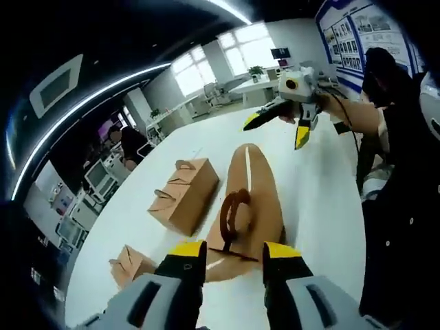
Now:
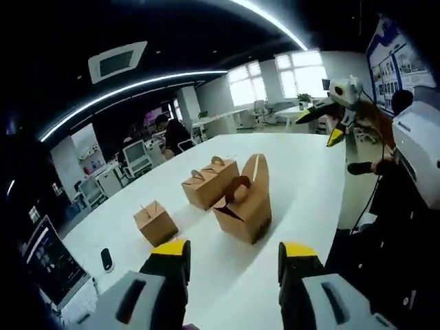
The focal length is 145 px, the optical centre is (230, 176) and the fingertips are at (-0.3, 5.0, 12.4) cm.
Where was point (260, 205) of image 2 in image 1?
[276, 228]
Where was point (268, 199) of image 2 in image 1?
[281, 213]
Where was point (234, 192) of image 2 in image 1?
[234, 219]
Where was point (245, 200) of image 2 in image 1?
[252, 227]
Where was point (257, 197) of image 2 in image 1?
[268, 218]
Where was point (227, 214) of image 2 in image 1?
[233, 256]
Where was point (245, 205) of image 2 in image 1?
[256, 234]
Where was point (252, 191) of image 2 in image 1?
[257, 208]
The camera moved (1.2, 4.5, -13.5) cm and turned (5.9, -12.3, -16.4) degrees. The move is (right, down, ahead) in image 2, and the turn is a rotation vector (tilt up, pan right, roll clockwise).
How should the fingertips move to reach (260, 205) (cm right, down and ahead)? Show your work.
In image 1: (276, 228)
Lens distortion: small
With the camera's turn undone = (276, 228) rotated by (-5.9, 12.3, 16.4) degrees = (294, 268)
Parallax in y = 268 - 205 = 63 px
Pixels from centre = 268 - 176 = 92 px
Depth = (focal length * move down - pixels from centre * move ahead) / parallax = (145 * 4.5 - 92 * (-13.5)) / 63 = (652.5 - (-1242)) / 63 = 1894.5 / 63 = 30.1 cm
Right of the camera ~ 6.4 cm
Down from the camera ~ 6.1 cm
From the fingertips = (right, down, depth) - fingertips = (6.4, 6.1, 30.1) - (-0.3, 5.0, 12.4) = (6.7, 1.1, 17.7) cm
Between the fingers? no
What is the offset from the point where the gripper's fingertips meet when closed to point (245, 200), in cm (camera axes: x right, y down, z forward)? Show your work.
In image 1: (252, 227)
Lens distortion: small
With the camera's turn undone = (252, 227) rotated by (-5.9, 12.3, 16.4) degrees = (267, 257)
Parallax in y = 257 - 200 = 57 px
Pixels from centre = 257 - 176 = 81 px
Depth = (focal length * move down - pixels from centre * move ahead) / parallax = (145 * 4.5 - 81 * (-13.5)) / 57 = (652.5 - (-1093.5)) / 57 = 1746 / 57 = 30.6 cm
Right of the camera = (x - centre x) * depth / focal length = (245 - 230) * 30.6 / 145 = 3.2 cm
Down from the camera = (y - centre y) * depth / focal length = (200 - 176) * 30.6 / 145 = 5.1 cm
From the fingertips = (right, down, depth) - fingertips = (3.2, 5.1, 30.6) - (-0.3, 5.0, 12.4) = (3.5, 0.1, 18.2) cm
Between the fingers? no
